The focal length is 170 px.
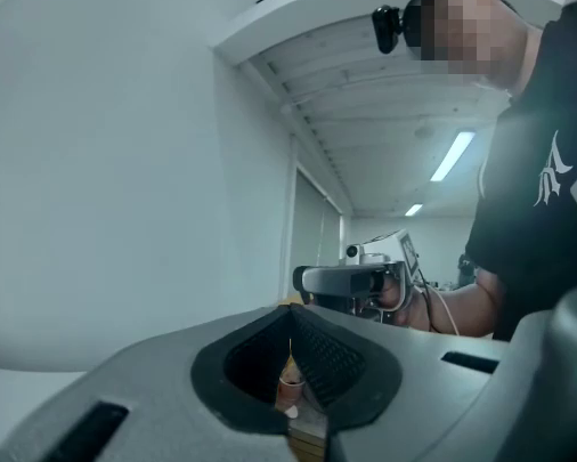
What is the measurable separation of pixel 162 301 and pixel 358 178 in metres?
3.167

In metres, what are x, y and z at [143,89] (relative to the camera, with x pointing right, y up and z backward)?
(-0.664, 0.647, -0.486)

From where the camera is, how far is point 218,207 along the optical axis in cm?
99.4

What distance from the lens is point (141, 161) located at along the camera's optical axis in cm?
57.1

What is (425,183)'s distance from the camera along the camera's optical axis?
2.596m

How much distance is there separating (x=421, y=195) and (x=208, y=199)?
395.9cm

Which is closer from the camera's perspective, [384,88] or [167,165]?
[167,165]

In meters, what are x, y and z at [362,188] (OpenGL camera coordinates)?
(1.487, 0.837, -3.267)

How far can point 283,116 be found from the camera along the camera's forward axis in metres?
1.443

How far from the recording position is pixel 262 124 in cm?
132.9

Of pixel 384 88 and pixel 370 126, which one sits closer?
pixel 384 88

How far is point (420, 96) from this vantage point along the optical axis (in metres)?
1.118

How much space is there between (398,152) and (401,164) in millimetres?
347

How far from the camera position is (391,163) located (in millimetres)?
2288

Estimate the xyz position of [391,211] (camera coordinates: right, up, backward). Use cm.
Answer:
(275.8, 49.3, -421.9)

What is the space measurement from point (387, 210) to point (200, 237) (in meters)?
4.620

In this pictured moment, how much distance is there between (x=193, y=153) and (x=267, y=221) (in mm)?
817

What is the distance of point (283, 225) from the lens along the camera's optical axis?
170.0 cm

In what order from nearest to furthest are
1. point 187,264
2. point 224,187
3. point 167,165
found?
point 167,165
point 187,264
point 224,187

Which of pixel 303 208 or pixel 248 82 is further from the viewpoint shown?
pixel 303 208

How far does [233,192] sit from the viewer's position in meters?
1.095

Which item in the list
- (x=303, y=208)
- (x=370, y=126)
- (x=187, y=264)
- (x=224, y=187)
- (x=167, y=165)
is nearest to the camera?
(x=167, y=165)

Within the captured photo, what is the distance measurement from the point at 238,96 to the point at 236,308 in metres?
1.568
